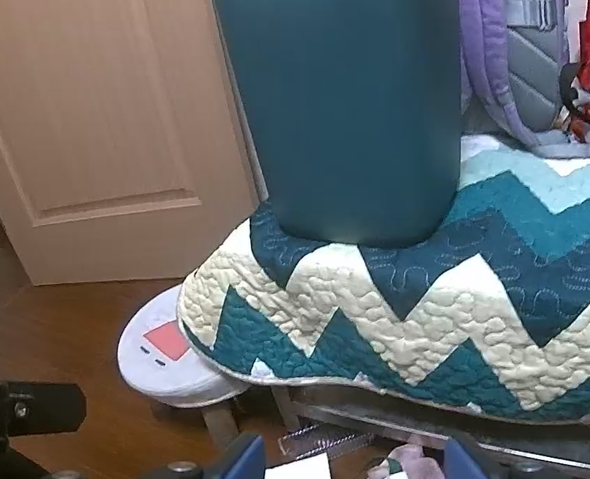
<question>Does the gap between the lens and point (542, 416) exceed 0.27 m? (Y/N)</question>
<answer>Y.</answer>
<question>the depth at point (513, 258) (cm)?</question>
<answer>The camera is 50.8 cm from point (513, 258).</answer>
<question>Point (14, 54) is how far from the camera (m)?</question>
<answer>I'd say 1.059 m.</answer>
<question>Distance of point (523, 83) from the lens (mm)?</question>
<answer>It's about 675 mm away.</answer>
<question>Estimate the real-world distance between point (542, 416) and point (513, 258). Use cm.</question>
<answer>19.2 cm or so.</answer>
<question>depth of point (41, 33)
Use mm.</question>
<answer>I'd say 1020 mm.</answer>
